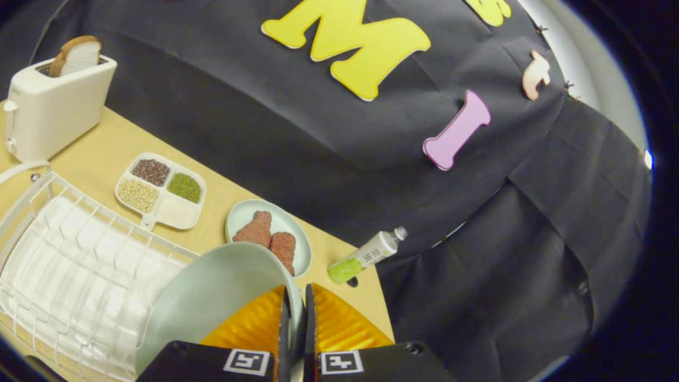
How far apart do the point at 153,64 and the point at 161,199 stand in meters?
0.402

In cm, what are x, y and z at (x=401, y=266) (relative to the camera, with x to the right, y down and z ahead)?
(29.8, 39.6, 102.7)

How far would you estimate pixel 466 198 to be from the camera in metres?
0.855

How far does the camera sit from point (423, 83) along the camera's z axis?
0.579m

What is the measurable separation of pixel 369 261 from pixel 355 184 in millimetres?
312

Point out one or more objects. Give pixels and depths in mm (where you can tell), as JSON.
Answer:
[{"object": "white wire dish rack", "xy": [71, 268]}, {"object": "white toaster", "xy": [56, 106]}, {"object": "wooden table", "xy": [109, 150], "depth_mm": 317}, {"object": "pale green plate", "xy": [206, 297], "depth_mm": 181}]

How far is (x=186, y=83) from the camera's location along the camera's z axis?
433mm

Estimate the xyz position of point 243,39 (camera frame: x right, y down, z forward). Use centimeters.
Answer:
(-20.3, -40.8, 41.0)

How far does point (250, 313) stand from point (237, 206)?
1.396 feet

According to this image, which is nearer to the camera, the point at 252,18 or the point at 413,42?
the point at 252,18

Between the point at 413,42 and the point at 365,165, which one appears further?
the point at 365,165

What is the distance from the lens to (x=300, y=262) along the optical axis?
0.507 meters

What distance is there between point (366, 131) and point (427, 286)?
2.459ft

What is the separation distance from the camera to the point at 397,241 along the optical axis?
0.492m

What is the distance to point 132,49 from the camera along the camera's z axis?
306 millimetres

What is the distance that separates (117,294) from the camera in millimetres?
179

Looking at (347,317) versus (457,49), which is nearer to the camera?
(347,317)

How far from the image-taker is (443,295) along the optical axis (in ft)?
2.641
